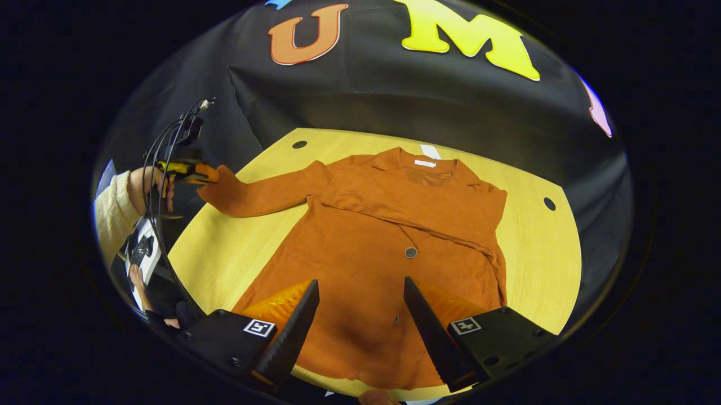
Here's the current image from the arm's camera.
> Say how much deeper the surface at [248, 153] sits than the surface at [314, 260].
406 millimeters
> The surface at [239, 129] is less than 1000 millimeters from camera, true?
Yes
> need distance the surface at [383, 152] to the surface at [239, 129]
664 millimeters
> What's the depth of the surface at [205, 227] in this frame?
381 millimeters
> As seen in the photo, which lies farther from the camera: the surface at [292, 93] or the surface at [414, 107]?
The surface at [292, 93]
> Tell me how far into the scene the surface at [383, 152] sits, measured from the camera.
487 millimeters
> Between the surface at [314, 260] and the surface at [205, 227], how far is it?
378 millimeters
